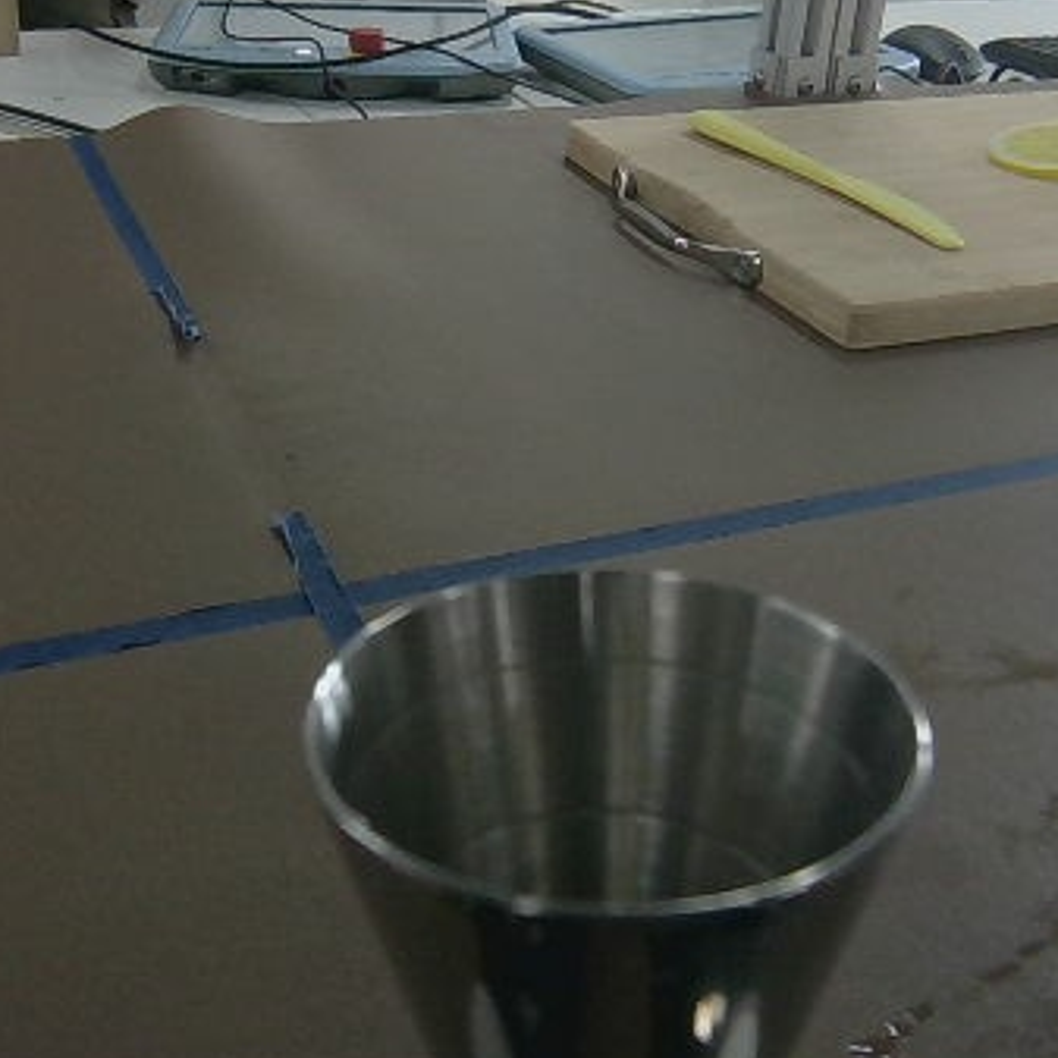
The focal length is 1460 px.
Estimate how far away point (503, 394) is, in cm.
46.3
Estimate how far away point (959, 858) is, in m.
0.29
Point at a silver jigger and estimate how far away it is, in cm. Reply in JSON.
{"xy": [616, 792], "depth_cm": 19.7}
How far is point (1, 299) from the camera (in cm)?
50.9
